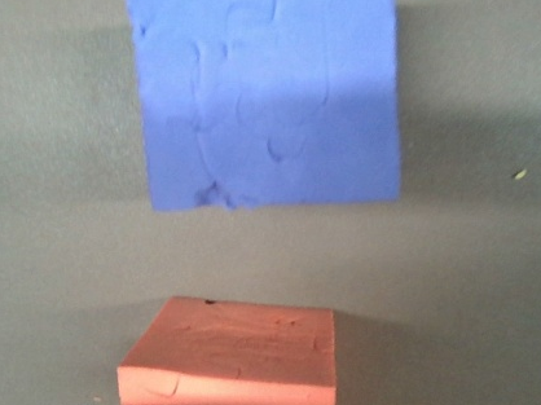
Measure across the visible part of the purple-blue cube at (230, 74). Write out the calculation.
True size ≈ 5.9 cm
Endpoints: (137, 80), (396, 66)
Size in the image = √((396 − 137)² + (80 − 66)²) = 259 px
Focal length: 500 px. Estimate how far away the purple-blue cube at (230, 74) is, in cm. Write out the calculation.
Depth = focal length × true size ÷ size in the image = 500 × 5.9 ÷ 259 = 11.4 cm
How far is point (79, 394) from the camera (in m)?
0.205
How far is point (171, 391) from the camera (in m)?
0.136
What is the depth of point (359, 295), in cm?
18.6
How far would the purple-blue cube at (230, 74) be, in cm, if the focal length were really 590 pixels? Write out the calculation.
Depth = focal length × true size ÷ size in the image = 590 × 5.9 ÷ 259 = 13.4 cm
